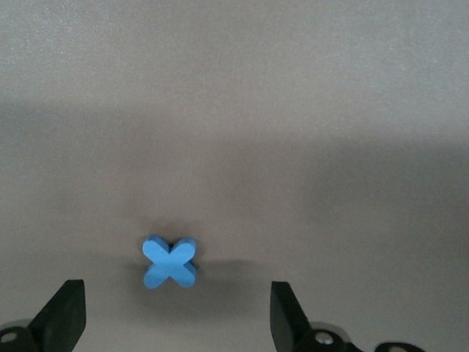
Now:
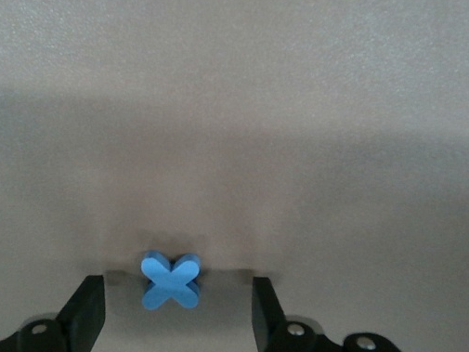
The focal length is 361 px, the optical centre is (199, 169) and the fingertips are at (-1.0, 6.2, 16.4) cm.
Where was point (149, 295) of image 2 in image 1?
[150, 275]
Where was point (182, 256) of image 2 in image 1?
[179, 240]
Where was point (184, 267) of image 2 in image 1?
[181, 250]
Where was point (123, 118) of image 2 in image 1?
[125, 114]
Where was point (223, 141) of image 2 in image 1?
[215, 135]
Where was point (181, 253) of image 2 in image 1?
[179, 236]
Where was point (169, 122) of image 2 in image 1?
[166, 117]
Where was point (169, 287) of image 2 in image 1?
[167, 268]
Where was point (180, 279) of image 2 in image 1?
[178, 260]
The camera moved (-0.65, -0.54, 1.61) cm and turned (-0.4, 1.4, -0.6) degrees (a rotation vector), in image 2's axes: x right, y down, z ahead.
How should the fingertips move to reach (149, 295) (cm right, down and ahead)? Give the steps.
Same point in image 1: (150, 275)
Lens distortion: small
Corrected for the turn = (150, 275) rotated by (0.4, -1.4, 0.6) degrees = (140, 272)
Parallax in y = 272 - 295 = -23 px
Pixels from centre = 272 - 169 = 103 px
Depth = (focal length * move down - pixels from centre * move ahead) / parallax = (361 * (-0.54) - 103 * 1.61) / (-23) = (-194.94 - 165.83) / (-23) = -360.77 / (-23) = 15.7 cm
Right of the camera = (x - centre x) * depth / focal length = (149 - 199) * 15.7 / 361 = -2.2 cm
Down from the camera = (y - centre y) * depth / focal length = (295 - 169) * 15.7 / 361 = 5.5 cm
Offset = (right, down, depth) - fingertips = (-2.2, 5.5, 15.7) - (-1.0, 6.2, 16.4) = (-1.2, -0.7, -0.7) cm
Would the fingertips close on that exact spot? yes
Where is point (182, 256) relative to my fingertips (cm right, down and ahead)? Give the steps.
Same point in image 1: (179, 240)
Lens distortion: small
Corrected for the turn = (179, 240) rotated by (0.4, -1.4, 0.6) degrees = (169, 237)
Parallax in y = 237 - 256 = -19 px
Pixels from centre = 237 - 169 = 68 px
Depth = (focal length * move down - pixels from centre * move ahead) / parallax = (361 * (-0.54) - 68 * 1.61) / (-19) = (-194.94 - 109.48) / (-19) = -304.42 / (-19) = 16.0 cm
Right of the camera = (x - centre x) * depth / focal length = (182 - 199) * 16.0 / 361 = -0.8 cm
Down from the camera = (y - centre y) * depth / focal length = (256 - 169) * 16.0 / 361 = 3.9 cm
Offset = (right, down, depth) - fingertips = (-0.8, 3.9, 16.0) - (-1.0, 6.2, 16.4) = (0.2, -2.3, -0.4) cm
Would the fingertips close on that exact spot? no
